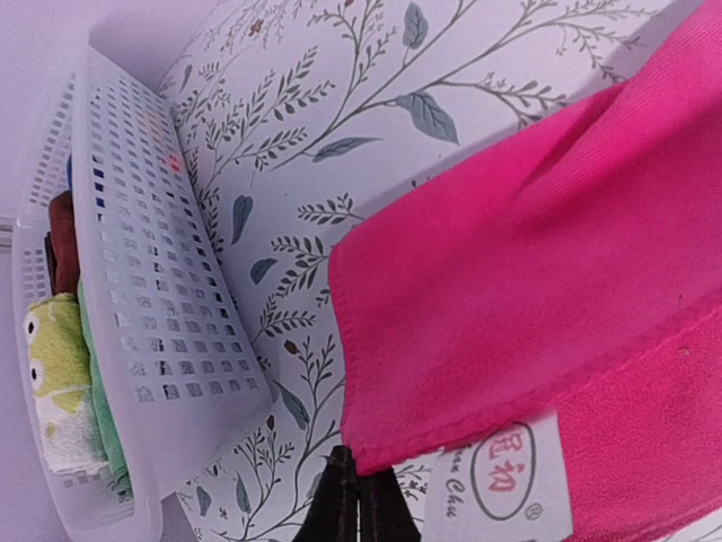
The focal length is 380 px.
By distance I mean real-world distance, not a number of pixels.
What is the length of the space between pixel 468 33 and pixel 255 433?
0.815 ft

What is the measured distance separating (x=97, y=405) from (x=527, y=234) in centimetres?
25.8

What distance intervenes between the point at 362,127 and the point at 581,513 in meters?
0.20

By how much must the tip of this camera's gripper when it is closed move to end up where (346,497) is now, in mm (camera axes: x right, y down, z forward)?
(-2, -5, -25)

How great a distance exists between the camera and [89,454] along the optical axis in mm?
198

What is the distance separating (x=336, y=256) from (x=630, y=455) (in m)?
0.15

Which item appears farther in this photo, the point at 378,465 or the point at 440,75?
the point at 440,75

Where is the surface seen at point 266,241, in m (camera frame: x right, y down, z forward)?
(-0.052, -0.014, 0.215)

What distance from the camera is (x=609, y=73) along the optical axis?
11.8 cm

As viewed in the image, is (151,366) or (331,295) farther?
(331,295)

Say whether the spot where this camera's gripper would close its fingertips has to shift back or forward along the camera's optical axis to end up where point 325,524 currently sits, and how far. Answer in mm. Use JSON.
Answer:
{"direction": "back", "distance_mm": 34}

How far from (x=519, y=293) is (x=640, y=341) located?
4.6 centimetres

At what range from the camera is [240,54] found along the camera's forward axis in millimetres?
244

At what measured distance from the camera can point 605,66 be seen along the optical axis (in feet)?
0.39

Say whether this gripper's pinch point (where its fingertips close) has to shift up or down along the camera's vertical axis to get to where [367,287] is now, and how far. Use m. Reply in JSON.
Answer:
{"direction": "up", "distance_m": 0.042}

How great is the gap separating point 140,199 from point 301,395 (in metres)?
0.14

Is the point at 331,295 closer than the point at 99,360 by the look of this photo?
No

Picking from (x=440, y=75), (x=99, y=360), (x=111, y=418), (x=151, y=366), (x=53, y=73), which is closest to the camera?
(x=99, y=360)

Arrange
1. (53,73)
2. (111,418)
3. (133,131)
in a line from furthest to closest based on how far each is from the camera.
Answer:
(53,73)
(133,131)
(111,418)

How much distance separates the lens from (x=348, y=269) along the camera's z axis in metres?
0.17

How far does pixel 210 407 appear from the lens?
15.1cm

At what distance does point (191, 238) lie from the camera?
0.21 m

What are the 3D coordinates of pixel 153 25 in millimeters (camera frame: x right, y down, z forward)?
(-179, -211, 261)

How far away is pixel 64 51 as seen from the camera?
22.9cm

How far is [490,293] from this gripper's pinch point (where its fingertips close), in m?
0.07

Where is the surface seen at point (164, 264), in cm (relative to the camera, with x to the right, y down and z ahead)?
(-9.7, 0.0, 17.7)

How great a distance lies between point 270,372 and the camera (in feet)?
0.69
